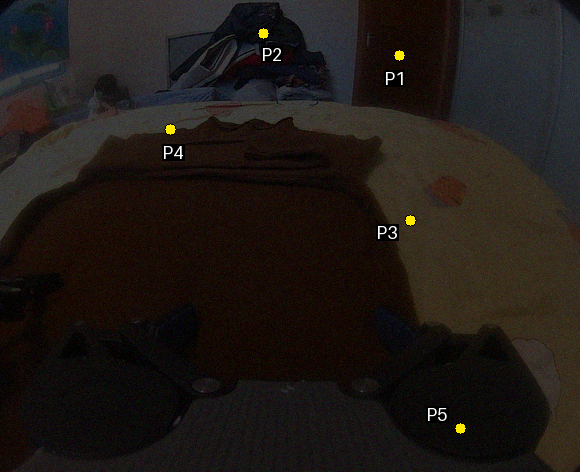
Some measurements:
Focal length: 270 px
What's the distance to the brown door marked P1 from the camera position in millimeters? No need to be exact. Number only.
1839
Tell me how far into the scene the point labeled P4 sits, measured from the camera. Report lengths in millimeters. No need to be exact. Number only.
451
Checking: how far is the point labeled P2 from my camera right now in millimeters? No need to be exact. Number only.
1506
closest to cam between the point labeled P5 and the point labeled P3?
point labeled P5
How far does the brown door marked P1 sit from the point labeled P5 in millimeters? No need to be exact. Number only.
2685
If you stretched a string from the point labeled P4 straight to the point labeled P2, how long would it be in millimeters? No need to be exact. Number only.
1666
